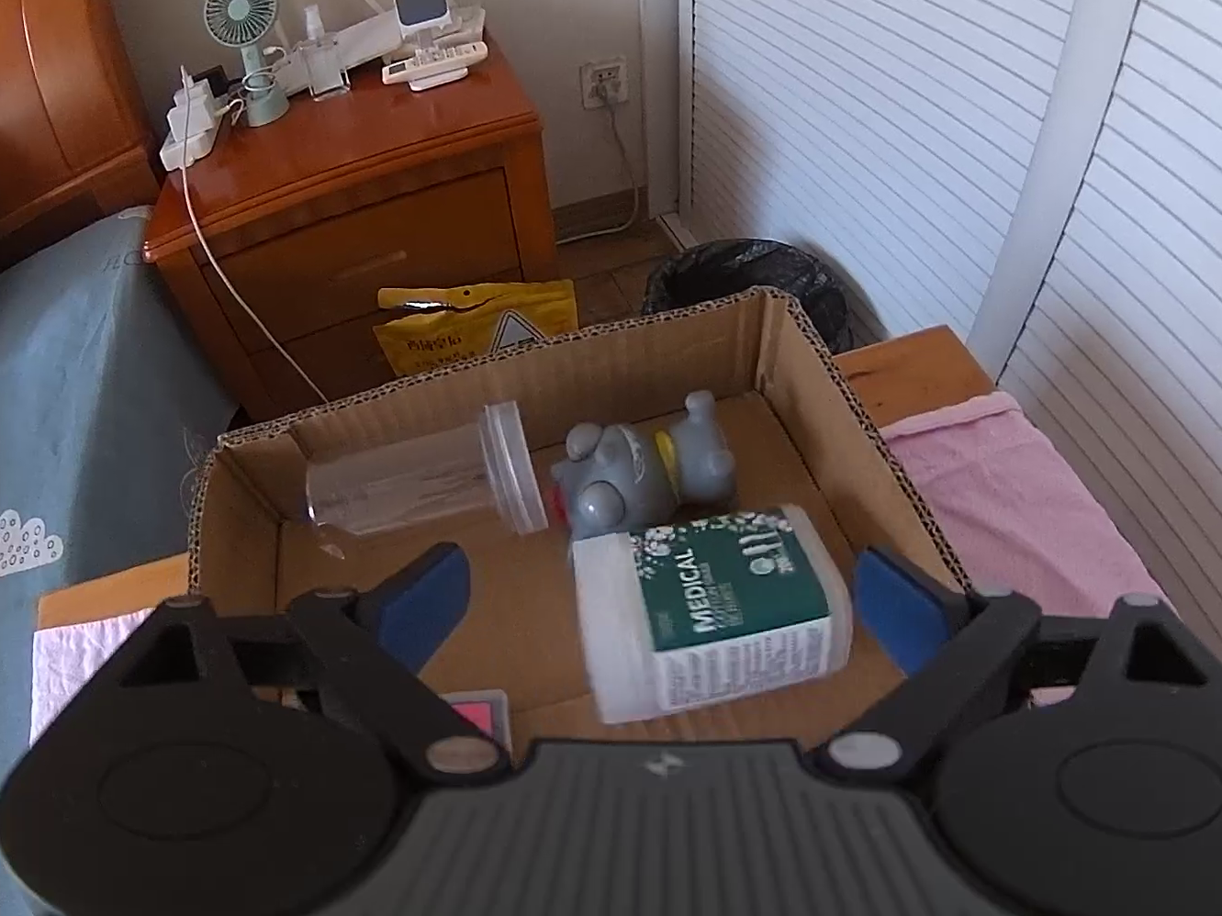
Query: The green label at (724, 575): how wide? A rough figure will do.
Result: The true width of the green label at (724, 575) is 0.05 m.
Query: What's the distance between the brown corrugated cardboard box at (801, 434) and the pink cloth at (1015, 509)? A rough figure will do.
Result: The actual distance between the brown corrugated cardboard box at (801, 434) and the pink cloth at (1015, 509) is close to 0.11 m.
